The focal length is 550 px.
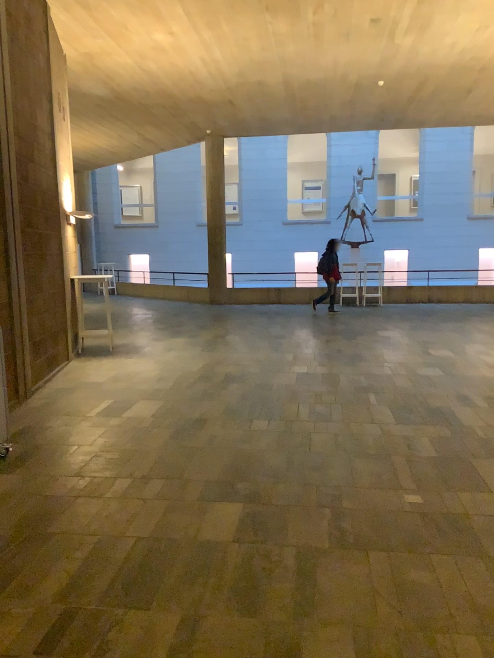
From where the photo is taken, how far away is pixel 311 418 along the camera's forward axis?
493 cm

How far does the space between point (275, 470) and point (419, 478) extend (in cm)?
97

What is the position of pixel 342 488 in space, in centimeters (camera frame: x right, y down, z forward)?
(62, 107, 352)

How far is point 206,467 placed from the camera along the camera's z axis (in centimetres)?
388

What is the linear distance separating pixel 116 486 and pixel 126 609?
4.22 feet

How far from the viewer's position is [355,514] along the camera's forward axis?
3.17 m

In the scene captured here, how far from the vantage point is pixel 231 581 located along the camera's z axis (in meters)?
2.54

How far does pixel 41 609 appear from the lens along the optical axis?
2371 millimetres

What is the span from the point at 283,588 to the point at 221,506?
2.89ft

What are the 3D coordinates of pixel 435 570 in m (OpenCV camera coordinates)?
(0.90, 1.19, 2.61)

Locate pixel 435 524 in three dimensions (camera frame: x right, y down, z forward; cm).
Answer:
(105, 113, 305)

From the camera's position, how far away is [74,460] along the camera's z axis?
158 inches

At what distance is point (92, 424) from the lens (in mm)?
4824

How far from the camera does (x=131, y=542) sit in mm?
2891

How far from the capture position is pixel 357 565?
2.65 meters

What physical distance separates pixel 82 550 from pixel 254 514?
38.3 inches
